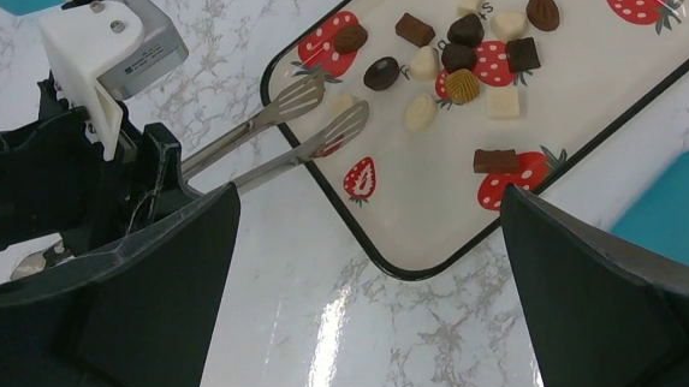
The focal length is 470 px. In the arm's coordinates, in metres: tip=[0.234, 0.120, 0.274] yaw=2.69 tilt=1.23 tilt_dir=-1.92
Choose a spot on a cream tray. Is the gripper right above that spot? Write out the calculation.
Cream tray: at (568, 102)
Going straight down, the gripper lands at: (453, 262)
Gap right in the image: about 0.104 m
Gap up in the image: about 0.131 m
Image right, in the arm's axes = (cos(yaw), sin(yaw)) = (cos(2.69), sin(2.69)) = (-0.900, 0.436)
Image up, in the arm's axes = (-sin(yaw), cos(yaw)) = (-0.436, -0.900)
Move = gap right * image right + gap up * image up = 0.104 * (-0.900, 0.436) + 0.131 * (-0.436, -0.900) = (-0.151, -0.073) m
Target = tip + move = (0.234, 0.120) + (-0.151, -0.073) = (0.083, 0.047) m
Distance to move = sqrt((-0.151)^2 + (-0.073)^2) = 0.168 m
Lined up (within 0.02 m)? 0.168 >= 0.02, so no
